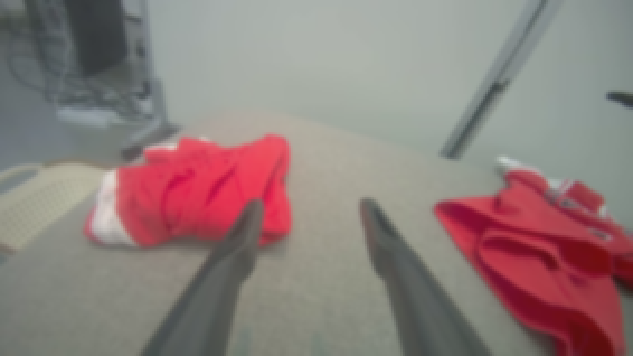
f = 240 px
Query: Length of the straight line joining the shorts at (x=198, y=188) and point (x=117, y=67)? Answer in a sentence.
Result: Measured point to point, the shorts at (x=198, y=188) and point (x=117, y=67) are 185.8 centimeters apart.
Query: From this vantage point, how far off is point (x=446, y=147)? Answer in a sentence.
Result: Relative to the camera, point (x=446, y=147) sits at a depth of 75.0 centimeters.
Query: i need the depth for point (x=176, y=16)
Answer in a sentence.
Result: Point (x=176, y=16) appears at a camera distance of 67.4 centimeters.
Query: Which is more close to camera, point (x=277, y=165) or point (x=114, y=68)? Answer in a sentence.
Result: Between point (x=114, y=68) and point (x=277, y=165), the nearer to the camera turns out to be point (x=277, y=165).
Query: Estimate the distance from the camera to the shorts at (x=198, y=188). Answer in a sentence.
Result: The distance between the lens and the shorts at (x=198, y=188) is 17.3 centimeters.
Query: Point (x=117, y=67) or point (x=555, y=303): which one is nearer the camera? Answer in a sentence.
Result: Between point (x=555, y=303) and point (x=117, y=67), the nearer to the camera turns out to be point (x=555, y=303).
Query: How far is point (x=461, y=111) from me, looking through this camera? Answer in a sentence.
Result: The camera sees point (x=461, y=111) at a depth of 67.7 centimeters.
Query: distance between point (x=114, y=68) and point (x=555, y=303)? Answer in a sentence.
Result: The distance of point (x=114, y=68) from point (x=555, y=303) is about 204.3 centimeters.
